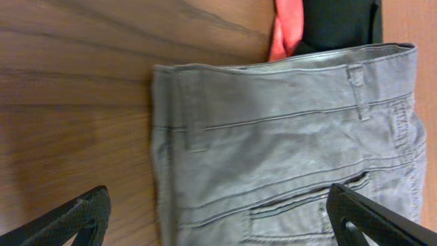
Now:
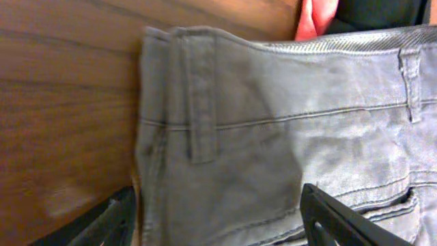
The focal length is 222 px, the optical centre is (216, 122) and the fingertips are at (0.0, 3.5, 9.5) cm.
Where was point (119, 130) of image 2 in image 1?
[139, 135]
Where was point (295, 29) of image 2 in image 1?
[269, 51]
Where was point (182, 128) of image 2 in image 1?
[181, 130]
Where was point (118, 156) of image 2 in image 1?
[139, 153]
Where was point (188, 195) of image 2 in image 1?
[188, 177]
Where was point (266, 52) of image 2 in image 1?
[240, 75]
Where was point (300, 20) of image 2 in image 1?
[272, 44]
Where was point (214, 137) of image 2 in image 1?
[204, 135]
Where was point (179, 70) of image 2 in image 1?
[178, 92]
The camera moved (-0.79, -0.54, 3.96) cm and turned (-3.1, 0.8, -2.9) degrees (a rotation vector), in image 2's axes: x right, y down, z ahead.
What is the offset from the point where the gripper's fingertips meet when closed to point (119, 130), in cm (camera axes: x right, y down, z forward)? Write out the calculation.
Match in image 1: (139, 135)
Lens distortion: small
Corrected for the turn = (139, 135) rotated by (3.1, -0.8, 2.9) degrees = (135, 119)
Disparity in x = 135 − 119 = 16 px
Pixels from centre = 135 − 216 = -81 px
Depth = (focal length × move right − pixels from centre × move ahead) / disparity = (222 × (-0.79) − (-81) × 3.96) / 16 = (-175.38 − (-320.76)) / 16 = 145.38 / 16 = 9.1 cm
Right of the camera = (x − centre x) × depth / focal length = (119 − 216) × 9.1 / 222 = -4.0 cm
Down from the camera = (y − centre y) × depth / focal length = (130 − 122) × 9.1 / 222 = 0.3 cm
Offset = (right, down, depth) − fingertips = (-4.0, 0.3, 9.1) − (0.0, 3.5, 9.5) = (-4.0, -3.2, -0.4) cm
Is that point where the fingertips would close? no
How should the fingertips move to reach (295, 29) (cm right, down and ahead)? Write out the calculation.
Match in image 1: (269, 51)
Lens distortion: small
Corrected for the turn = (269, 51) rotated by (3.1, -0.8, 2.9) degrees = (271, 41)
Disparity in x = 271 − 295 = -24 px
Pixels from centre = 271 − 216 = 55 px
Depth = (focal length × move right − pixels from centre × move ahead) / disparity = (222 × (-0.79) − 55 × 3.96) / (-24) = (-175.38 − 217.8) / (-24) = -393.18 / (-24) = 16.4 cm
Right of the camera = (x − centre x) × depth / focal length = (295 − 216) × 16.4 / 222 = 5.8 cm
Down from the camera = (y − centre y) × depth / focal length = (29 − 122) × 16.4 / 222 = -6.9 cm
Offset = (right, down, depth) − fingertips = (5.8, -6.9, 16.4) − (0.0, 3.5, 9.5) = (5.8, -10.4, 6.9) cm
Is that point where the fingertips would close? no
